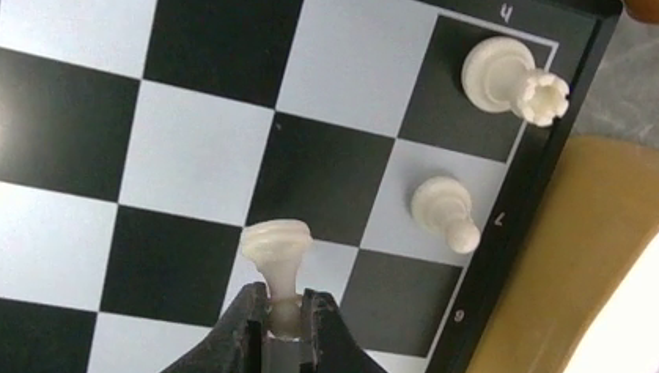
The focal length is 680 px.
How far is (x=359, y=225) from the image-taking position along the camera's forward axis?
7.08 inches

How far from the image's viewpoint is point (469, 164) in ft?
0.587

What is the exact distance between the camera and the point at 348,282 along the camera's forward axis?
0.611 ft

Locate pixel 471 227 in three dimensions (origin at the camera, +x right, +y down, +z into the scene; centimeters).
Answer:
(3.3, 1.0, 16.1)

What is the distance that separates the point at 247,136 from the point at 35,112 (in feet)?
0.159

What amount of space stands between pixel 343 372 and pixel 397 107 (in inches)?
3.62

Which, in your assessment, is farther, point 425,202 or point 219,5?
point 425,202

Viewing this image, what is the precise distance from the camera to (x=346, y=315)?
190 mm

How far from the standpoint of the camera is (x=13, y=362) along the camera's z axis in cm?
17.7

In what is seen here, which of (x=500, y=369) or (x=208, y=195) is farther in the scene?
(x=500, y=369)

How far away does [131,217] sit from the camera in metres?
0.168

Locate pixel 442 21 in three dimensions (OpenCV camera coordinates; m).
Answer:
(0.027, -0.039, 0.163)

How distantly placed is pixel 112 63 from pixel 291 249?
59mm

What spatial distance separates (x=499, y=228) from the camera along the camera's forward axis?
189 millimetres

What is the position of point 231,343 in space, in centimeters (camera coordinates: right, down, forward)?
(-1.5, 2.3, 10.1)

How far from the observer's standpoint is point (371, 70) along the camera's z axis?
0.539 ft

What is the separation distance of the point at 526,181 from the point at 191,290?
0.308ft

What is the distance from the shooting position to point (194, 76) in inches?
6.19

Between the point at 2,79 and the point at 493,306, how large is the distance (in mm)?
142

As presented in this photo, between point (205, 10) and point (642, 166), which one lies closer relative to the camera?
point (205, 10)
